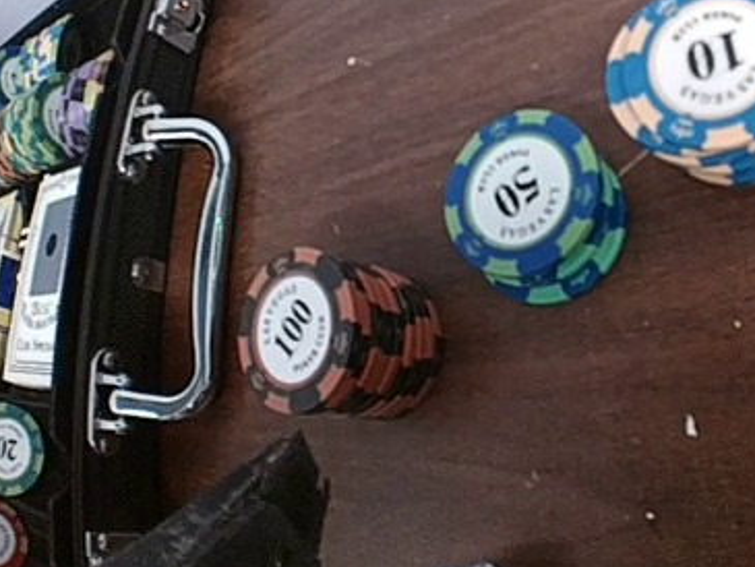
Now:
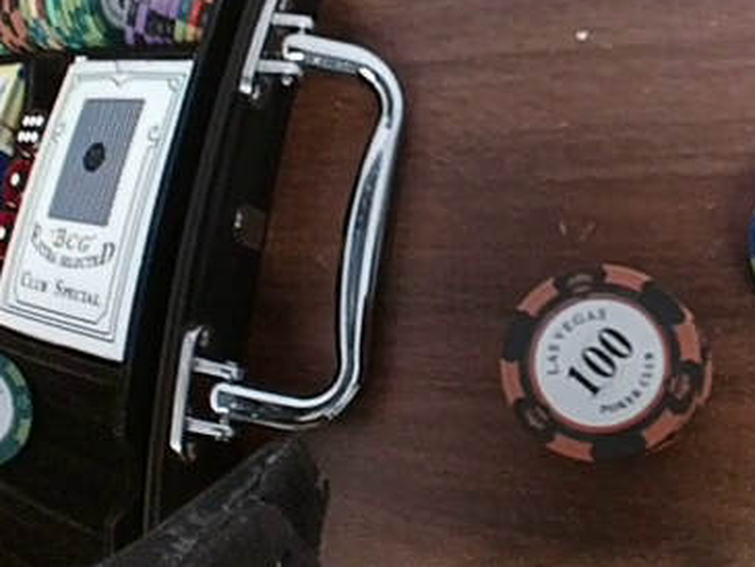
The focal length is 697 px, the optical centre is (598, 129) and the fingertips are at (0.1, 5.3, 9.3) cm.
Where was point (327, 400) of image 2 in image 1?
[185, 394]
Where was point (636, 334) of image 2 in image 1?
[313, 301]
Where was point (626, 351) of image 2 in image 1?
[308, 317]
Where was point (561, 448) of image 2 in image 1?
[272, 404]
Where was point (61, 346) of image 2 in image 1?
[43, 389]
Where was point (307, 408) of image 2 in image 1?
[171, 402]
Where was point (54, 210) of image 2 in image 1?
[32, 289]
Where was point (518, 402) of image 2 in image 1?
[248, 369]
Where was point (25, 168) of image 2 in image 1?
[21, 266]
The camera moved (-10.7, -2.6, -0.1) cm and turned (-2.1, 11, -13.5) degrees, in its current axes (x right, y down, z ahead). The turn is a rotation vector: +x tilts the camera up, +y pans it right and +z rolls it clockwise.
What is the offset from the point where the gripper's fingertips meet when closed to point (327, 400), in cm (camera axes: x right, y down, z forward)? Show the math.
Same point in image 1: (185, 394)
Lens distortion: too large to triangulate
Estimated depth ≈ 15.1 cm
Right of the camera ≈ -6.5 cm
Down from the camera ≈ 6.5 cm
From the fingertips = (right, down, depth) − fingertips = (-6.5, 6.5, 15.1) − (0.1, 5.3, 9.3) = (-6.6, 1.2, 5.8) cm
Between the fingers? no
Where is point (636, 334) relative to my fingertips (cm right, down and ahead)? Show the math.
Same point in image 1: (313, 301)
Lens distortion: significant, but it mostly cancels in the depth
With the camera's turn undone = (313, 301) rotated by (2.1, -11, 13.5) degrees = (111, 197)
Shift in x = 111 − 636 = -525 px
Pixels from centre = 111 − 598 = -487 px
Depth = (focal length × move right − pixels from centre × move ahead) ÷ shift = (697 × (-10.7) − (-487) × (-0.1)) ÷ (-525) = (-7457.9 − 48.7) ÷ (-525) = -7506.6 ÷ (-525) = 14.3 cm
Right of the camera = (x − centre x) × depth ÷ focal length = (636 − 598) × 14.3 ÷ 697 = 0.8 cm
Down from the camera = (y − centre y) × depth ÷ focal length = (334 − 129) × 14.3 ÷ 697 = 4.2 cm
From the fingertips = (right, down, depth) − fingertips = (0.8, 4.2, 14.3) − (0.1, 5.3, 9.3) = (0.7, -1.1, 5.0) cm
Between the fingers? no
